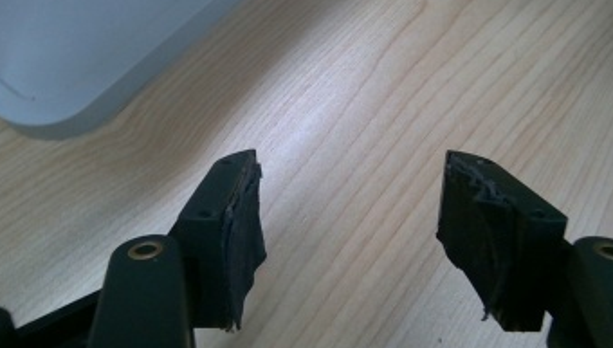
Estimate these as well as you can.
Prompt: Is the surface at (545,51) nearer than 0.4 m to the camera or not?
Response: Yes.

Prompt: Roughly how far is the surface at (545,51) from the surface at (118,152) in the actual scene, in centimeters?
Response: Approximately 19.5 cm.

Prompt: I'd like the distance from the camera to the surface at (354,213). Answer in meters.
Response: Approximately 0.147 m.

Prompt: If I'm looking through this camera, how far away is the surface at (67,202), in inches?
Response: Approximately 5.3 in.

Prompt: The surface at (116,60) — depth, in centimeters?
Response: Approximately 14.4 cm.

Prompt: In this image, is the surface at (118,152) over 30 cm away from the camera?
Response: No.

